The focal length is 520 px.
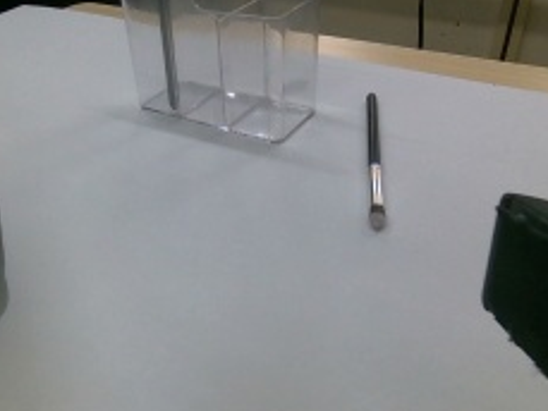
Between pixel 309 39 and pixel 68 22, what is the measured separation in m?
0.380

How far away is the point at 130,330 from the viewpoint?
0.730 feet

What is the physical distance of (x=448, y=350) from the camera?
0.219 m

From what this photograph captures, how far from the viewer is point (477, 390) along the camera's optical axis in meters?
0.204

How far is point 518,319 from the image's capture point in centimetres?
8.6

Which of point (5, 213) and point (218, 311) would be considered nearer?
point (218, 311)

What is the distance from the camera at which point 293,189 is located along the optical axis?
1.005ft

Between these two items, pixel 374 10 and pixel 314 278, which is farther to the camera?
pixel 374 10

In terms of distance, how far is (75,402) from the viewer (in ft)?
0.638

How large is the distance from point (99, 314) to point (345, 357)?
0.354 ft

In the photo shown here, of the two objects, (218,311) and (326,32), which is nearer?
(218,311)

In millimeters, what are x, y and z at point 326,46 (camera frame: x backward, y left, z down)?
(-547, -54, -166)

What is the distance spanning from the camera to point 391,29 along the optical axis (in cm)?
152.1

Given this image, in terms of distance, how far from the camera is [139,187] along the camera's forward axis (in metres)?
0.309

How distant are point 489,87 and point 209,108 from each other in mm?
211

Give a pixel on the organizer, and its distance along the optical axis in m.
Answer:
(226, 48), 0.321 m

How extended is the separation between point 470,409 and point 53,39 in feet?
1.724

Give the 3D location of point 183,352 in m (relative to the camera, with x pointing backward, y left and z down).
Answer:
(-0.214, 0.038, 0.061)
